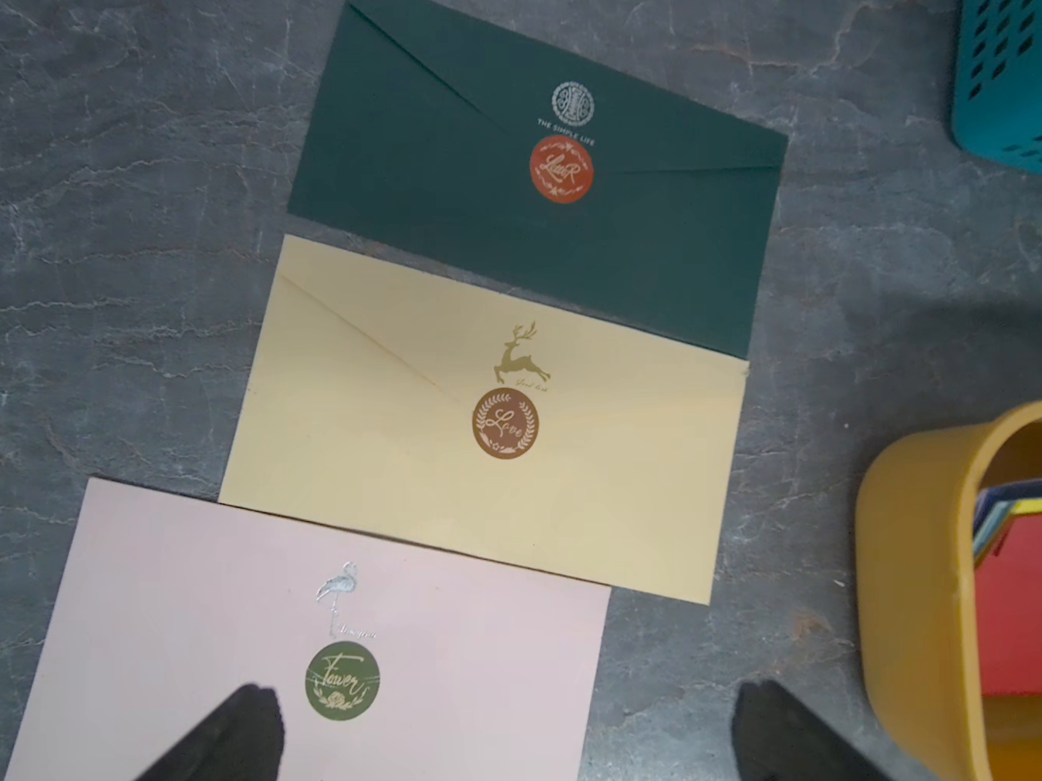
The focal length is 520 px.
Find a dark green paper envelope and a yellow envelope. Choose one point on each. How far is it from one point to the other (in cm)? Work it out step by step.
Dark green paper envelope: at (435, 112), depth ≈ 23.5 cm
Yellow envelope: at (460, 418), depth ≈ 22.8 cm
Offset in the image plane ≈ 13.0 cm
Depth offset = 23.5 - 22.8 = 0.7 cm
Total distance = √(offset in the image plane² + depth offset²) = √(13.0² + 0.7²) = 13.0 cm
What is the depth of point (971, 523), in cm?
19.8
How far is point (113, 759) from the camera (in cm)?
20.2
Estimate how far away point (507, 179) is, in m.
0.238
